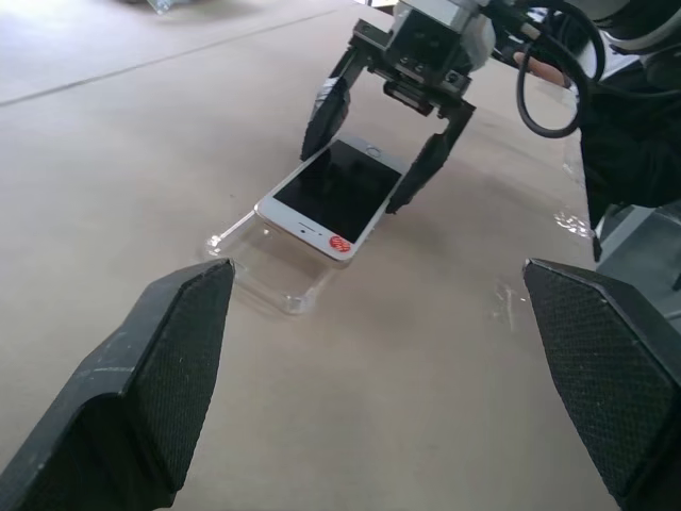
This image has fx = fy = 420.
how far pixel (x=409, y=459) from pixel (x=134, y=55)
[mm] 361mm
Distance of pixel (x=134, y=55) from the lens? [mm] 342mm
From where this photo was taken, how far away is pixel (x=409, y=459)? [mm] 162mm
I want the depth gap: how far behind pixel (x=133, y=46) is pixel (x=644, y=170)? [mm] 546mm
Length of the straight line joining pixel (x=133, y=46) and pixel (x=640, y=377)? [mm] 415mm
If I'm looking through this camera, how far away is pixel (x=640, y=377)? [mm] 63mm
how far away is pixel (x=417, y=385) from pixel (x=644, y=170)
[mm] 976mm
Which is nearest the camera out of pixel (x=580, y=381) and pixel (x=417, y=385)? Pixel (x=580, y=381)
